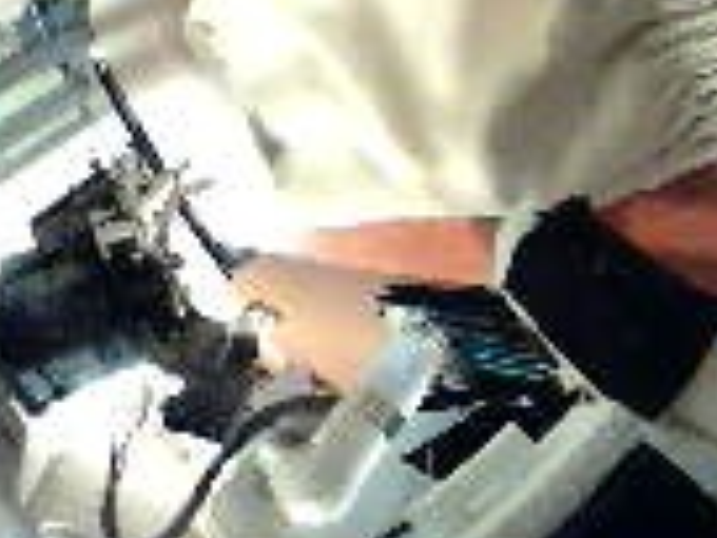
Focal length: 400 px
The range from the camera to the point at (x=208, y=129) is 537 mm.
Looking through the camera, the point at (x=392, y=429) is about 588 mm away.
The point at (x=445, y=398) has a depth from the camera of 664 mm.
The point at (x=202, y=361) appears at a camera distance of 331 mm.
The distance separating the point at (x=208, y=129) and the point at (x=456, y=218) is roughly 404 mm.
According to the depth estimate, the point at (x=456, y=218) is 308 mm from the camera.
